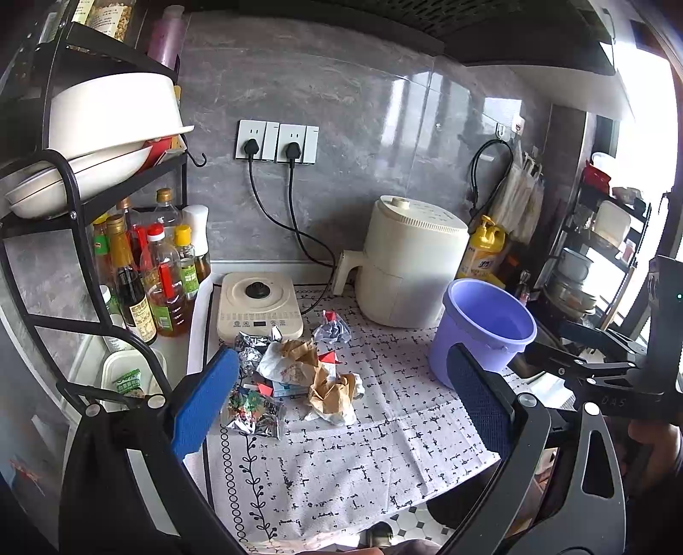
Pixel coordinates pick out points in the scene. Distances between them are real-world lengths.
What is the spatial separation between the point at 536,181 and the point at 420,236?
600 mm

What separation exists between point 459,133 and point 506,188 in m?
0.244

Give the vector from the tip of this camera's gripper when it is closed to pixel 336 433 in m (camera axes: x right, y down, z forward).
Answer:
(-0.007, 0.204, 0.212)

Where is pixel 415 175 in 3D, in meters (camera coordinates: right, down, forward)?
(0.199, -0.260, 0.644)

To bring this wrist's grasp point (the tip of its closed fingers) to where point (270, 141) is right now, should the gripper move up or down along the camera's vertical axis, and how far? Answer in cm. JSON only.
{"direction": "up", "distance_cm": 31.3}

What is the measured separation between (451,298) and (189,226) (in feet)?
1.693

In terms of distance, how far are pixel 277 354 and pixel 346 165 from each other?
17.19 inches

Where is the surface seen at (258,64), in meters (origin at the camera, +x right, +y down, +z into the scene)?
(-0.171, -0.434, 0.397)

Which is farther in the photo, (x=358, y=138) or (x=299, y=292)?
(x=299, y=292)

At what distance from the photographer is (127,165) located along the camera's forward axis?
17.4 cm

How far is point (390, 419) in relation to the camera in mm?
373

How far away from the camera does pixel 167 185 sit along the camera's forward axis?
0.458 m

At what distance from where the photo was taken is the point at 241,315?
494 mm

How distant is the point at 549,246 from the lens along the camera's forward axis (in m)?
0.727

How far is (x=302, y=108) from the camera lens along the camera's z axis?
0.480 m

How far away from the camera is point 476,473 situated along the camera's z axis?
284mm

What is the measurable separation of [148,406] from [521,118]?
1.051 meters

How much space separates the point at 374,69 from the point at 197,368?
71.3cm

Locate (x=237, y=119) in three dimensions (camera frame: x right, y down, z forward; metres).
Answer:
(-0.216, -0.322, 0.451)

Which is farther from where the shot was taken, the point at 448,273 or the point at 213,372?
the point at 448,273

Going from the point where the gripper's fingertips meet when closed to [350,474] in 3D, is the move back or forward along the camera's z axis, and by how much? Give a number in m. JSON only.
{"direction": "forward", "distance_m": 0.153}

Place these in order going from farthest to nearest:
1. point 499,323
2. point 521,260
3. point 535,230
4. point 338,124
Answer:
point 521,260 → point 535,230 → point 338,124 → point 499,323

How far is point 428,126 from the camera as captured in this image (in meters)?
0.576

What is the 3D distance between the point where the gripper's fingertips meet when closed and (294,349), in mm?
285

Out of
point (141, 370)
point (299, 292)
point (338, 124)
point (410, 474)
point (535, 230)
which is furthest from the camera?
point (535, 230)

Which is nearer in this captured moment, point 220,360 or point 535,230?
point 220,360

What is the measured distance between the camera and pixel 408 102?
0.530 m
